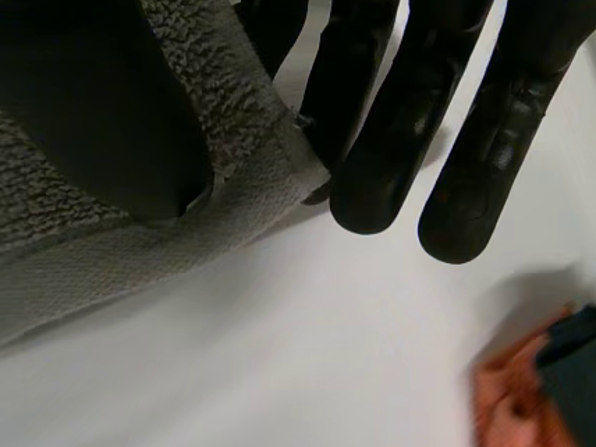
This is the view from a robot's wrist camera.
Q1. distance from camera to the spot at pixel (499, 376)?
(1) 0.566 m
(2) 0.304 m
A1. (2) 0.304 m

Q2. what depth is the spot at pixel (280, 433) at
(1) 0.159 m
(2) 0.112 m
(3) 0.225 m
A2. (3) 0.225 m

Q3. Report the depth value at the spot at pixel (355, 444).
(1) 0.249 m
(2) 0.375 m
A3. (1) 0.249 m

Q4. How distant is the spot at pixel (268, 379) from the spot at pixel (355, 444)?
(1) 0.130 m
(2) 0.058 m
(3) 0.087 m
A4. (2) 0.058 m

